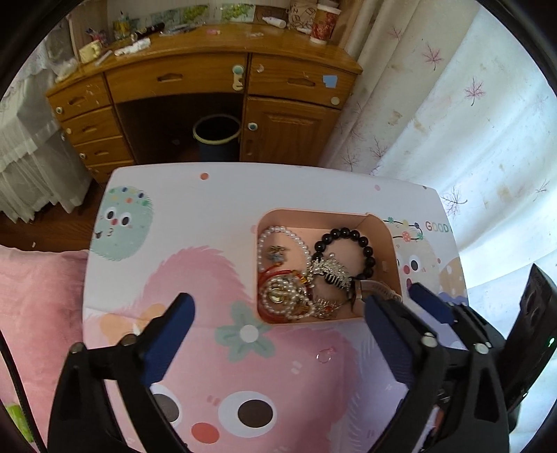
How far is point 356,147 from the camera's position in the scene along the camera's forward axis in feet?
1.993

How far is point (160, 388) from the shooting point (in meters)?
0.177

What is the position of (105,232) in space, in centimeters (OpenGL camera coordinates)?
(-24.7, 0.6, -23.5)

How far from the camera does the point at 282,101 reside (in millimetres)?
607

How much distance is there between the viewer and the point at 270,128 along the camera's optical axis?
716 mm

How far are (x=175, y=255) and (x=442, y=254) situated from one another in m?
0.453

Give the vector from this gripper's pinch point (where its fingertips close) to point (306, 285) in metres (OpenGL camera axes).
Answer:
(0.033, -0.022, -0.109)

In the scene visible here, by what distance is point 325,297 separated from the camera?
25.4 cm

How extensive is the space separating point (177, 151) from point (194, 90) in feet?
2.302

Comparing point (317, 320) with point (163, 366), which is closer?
point (163, 366)

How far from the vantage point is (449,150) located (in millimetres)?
331

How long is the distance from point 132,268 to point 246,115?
630 mm

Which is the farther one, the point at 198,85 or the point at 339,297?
the point at 198,85

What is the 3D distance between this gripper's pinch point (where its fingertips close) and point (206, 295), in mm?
137

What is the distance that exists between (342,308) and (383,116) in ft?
1.616

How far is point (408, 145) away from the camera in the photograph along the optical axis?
379 millimetres

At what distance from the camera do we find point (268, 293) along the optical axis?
23.5cm

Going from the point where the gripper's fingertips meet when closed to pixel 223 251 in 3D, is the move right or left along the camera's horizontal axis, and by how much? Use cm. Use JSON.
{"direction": "left", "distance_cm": 6.7}

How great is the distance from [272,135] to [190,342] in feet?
2.425

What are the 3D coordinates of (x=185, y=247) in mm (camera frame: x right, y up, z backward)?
(-116, -14, -252)

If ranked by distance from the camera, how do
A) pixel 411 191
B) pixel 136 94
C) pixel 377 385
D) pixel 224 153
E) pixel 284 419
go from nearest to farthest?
pixel 284 419 → pixel 377 385 → pixel 411 191 → pixel 136 94 → pixel 224 153

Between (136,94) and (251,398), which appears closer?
(251,398)

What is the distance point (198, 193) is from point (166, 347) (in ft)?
0.800

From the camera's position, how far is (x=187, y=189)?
0.934 feet

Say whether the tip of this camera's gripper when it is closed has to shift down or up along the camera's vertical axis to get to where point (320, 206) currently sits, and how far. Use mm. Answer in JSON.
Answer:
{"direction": "up", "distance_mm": 79}

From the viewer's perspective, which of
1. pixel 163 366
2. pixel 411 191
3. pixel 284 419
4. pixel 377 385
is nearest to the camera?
pixel 163 366

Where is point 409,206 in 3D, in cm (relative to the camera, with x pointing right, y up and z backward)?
(25.2, 5.7, -35.2)
